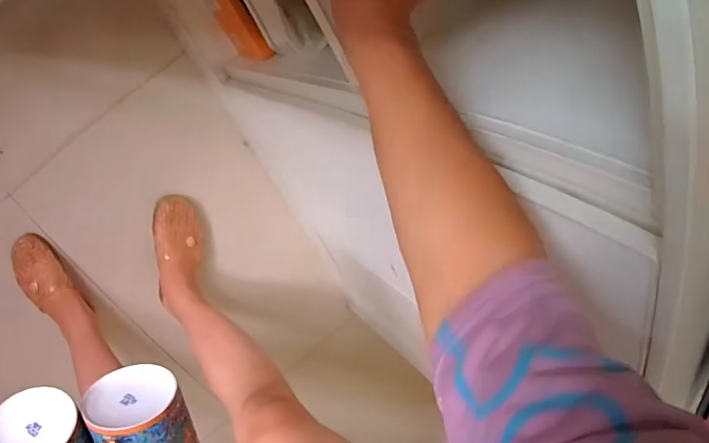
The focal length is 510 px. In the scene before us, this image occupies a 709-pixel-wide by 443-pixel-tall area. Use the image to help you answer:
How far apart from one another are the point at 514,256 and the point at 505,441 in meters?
0.12

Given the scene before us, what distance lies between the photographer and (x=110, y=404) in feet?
1.19

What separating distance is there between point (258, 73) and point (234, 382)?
19.47 inches

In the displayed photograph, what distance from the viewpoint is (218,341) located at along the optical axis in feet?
2.68

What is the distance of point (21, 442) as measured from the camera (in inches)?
12.32

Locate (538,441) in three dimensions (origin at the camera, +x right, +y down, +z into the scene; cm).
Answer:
(8.8, 9.6, 20.6)

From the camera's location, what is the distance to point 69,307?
794 millimetres

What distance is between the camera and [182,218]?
0.92 metres

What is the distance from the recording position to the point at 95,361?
2.546 ft

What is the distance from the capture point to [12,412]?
1.097 feet

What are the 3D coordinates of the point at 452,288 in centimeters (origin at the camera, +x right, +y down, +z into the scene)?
(6.0, 4.0, 30.5)

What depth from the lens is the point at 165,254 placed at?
908 mm

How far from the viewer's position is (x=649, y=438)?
164 mm

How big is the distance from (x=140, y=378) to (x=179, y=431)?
0.189 ft

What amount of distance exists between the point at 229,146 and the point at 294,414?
0.55 metres

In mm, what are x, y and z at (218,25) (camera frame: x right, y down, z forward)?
(-206, -319, 756)
